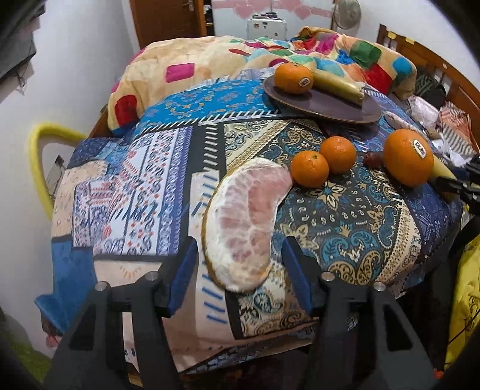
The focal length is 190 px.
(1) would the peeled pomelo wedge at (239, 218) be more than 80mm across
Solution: No
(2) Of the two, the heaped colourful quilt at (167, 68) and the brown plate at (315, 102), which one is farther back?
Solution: The heaped colourful quilt
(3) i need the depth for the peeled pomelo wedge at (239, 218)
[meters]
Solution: 0.117m
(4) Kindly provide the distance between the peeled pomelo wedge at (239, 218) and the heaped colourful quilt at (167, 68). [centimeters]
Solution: 58.9cm
